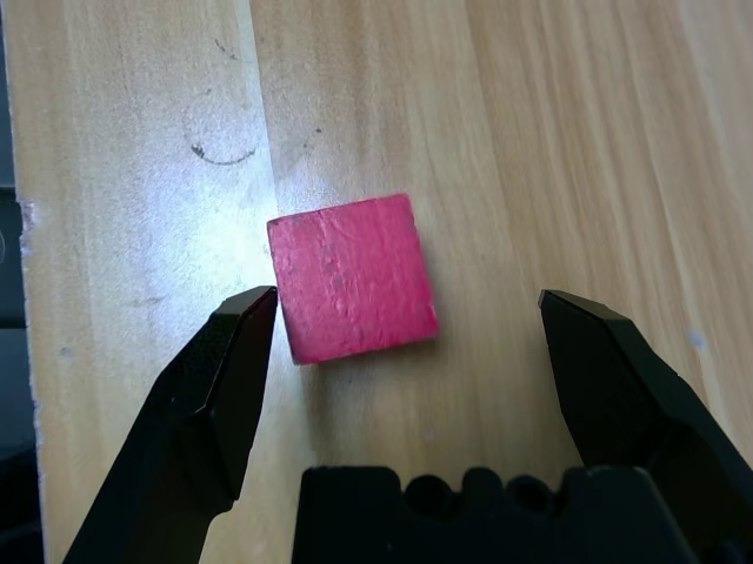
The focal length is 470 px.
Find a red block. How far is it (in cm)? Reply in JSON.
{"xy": [354, 287], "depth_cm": 11.7}
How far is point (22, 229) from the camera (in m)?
0.158
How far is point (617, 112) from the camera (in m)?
0.168
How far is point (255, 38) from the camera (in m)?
0.168
